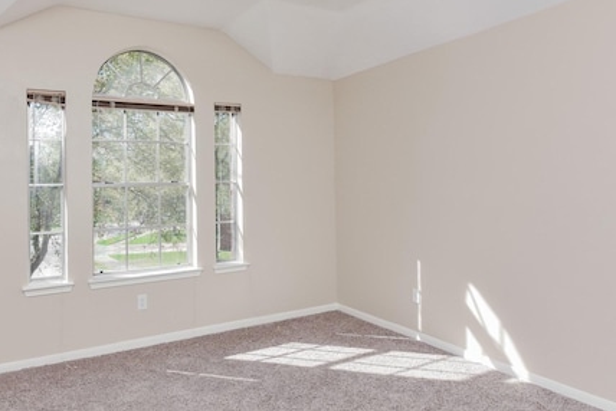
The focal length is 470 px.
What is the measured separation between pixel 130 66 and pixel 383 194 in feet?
8.11

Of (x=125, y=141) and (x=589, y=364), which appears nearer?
(x=589, y=364)

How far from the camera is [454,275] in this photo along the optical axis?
3.70 metres

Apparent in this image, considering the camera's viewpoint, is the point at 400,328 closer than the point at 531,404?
No

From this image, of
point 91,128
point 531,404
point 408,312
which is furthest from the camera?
point 408,312

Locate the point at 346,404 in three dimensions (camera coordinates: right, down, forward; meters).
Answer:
(0.21, 1.18, 2.84)

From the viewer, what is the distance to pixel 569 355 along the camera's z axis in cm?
302

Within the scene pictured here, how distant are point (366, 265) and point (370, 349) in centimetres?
94

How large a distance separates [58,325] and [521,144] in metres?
3.51

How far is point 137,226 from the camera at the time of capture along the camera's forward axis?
12.6 feet

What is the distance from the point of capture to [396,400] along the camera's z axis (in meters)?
2.93

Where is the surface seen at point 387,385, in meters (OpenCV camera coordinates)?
(0.50, 1.17, 3.14)

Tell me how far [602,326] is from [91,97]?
12.3 ft

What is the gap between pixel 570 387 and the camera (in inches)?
119

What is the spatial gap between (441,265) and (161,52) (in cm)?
288

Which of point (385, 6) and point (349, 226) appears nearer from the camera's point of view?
point (385, 6)

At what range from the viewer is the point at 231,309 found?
4.22m

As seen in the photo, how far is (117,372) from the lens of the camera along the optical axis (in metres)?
3.18

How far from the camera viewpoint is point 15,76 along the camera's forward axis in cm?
314

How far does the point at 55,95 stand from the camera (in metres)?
3.34

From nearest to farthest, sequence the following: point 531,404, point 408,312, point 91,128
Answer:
point 531,404 → point 91,128 → point 408,312

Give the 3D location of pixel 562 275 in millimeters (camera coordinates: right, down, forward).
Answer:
(1523, 419, 3031)

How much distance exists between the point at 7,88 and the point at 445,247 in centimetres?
347
